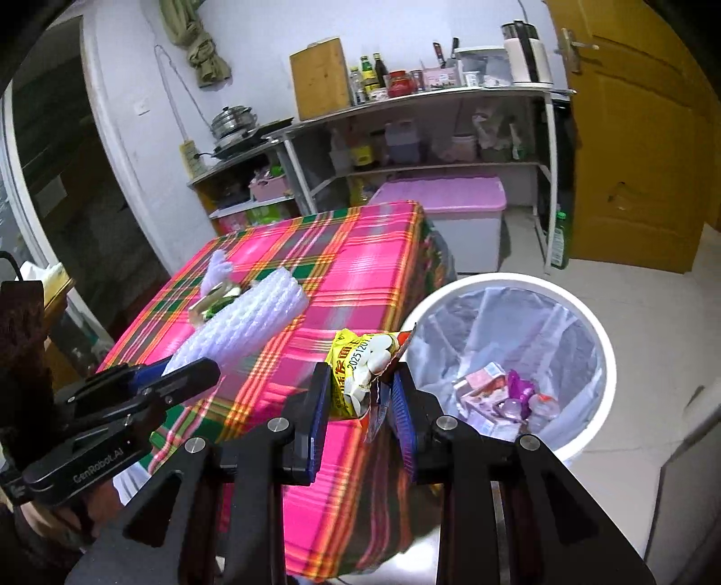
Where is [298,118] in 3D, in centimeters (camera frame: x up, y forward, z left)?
(102.9, 127.8, 33.8)

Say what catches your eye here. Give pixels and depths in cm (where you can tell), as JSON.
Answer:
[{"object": "bin", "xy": [600, 360]}, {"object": "yellow wrapper", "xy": [361, 374], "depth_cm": 10.8}]

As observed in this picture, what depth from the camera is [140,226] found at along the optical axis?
3.869 ft

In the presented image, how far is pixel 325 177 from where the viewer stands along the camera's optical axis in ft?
4.157

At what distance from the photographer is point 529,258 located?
104.6 centimetres

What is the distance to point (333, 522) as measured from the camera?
0.494ft

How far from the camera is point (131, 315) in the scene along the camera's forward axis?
1903 mm

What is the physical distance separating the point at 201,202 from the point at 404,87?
126.2 centimetres

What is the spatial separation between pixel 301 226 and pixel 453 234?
61.0cm

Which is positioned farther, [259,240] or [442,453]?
[259,240]

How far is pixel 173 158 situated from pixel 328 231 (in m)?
1.350

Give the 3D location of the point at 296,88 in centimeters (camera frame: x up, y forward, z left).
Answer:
(114.0, 112.7, 33.2)

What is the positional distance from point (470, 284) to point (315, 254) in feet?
0.815

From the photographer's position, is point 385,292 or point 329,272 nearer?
point 385,292

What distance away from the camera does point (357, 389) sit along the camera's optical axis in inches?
4.11

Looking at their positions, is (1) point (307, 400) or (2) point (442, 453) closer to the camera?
(2) point (442, 453)

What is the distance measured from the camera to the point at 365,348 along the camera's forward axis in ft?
0.388

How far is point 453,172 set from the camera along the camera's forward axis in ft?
3.713
